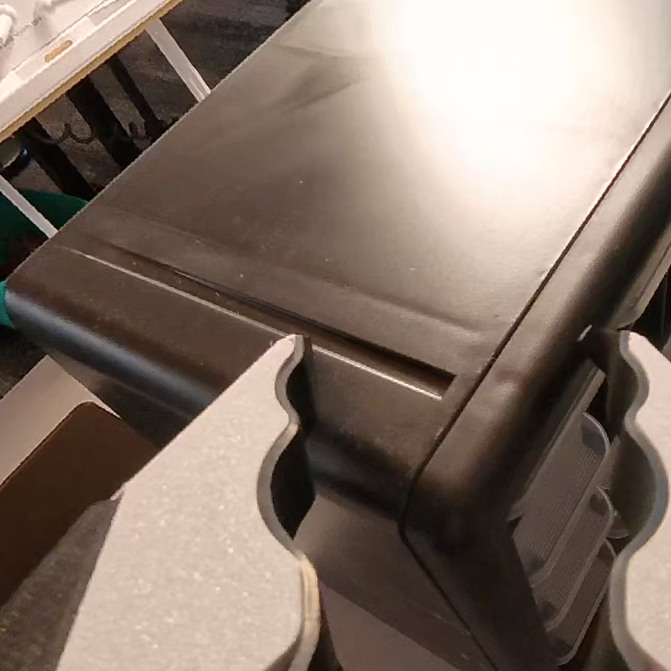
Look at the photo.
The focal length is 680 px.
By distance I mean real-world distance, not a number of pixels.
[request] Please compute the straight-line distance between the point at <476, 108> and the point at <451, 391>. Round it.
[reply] 9 cm.
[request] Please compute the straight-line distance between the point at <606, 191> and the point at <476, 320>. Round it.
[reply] 5 cm.
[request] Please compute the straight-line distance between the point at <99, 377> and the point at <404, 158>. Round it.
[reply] 10 cm.
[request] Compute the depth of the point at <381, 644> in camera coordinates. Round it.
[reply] 32 cm.
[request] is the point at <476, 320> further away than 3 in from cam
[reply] Yes.
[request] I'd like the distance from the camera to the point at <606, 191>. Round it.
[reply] 16 cm.
